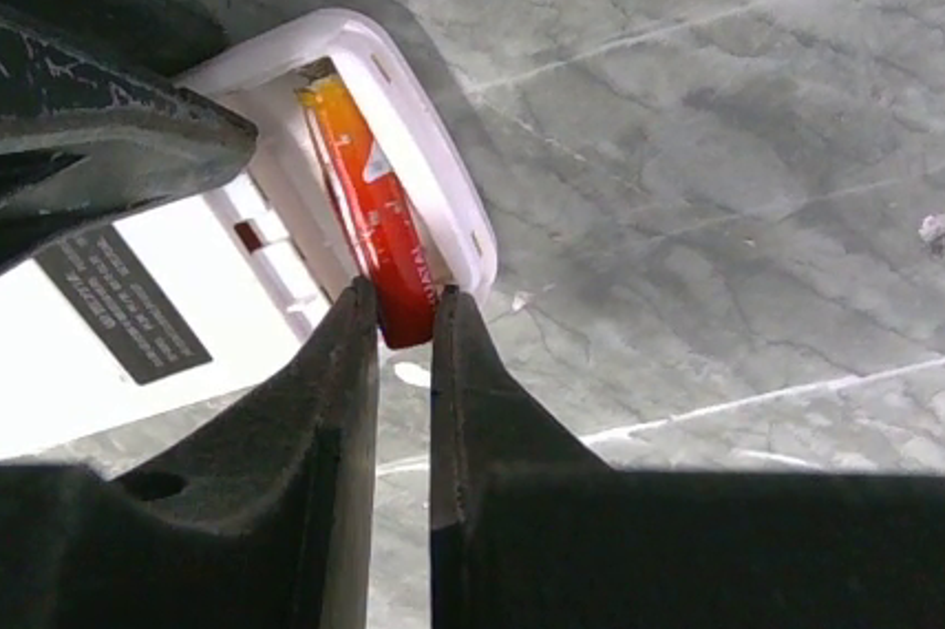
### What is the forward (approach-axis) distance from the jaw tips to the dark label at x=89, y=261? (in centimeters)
1.2 centimeters

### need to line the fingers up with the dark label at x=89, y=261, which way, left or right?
Left

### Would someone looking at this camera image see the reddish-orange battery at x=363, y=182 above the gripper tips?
Yes

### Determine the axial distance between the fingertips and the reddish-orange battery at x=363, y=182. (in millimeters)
13 millimeters

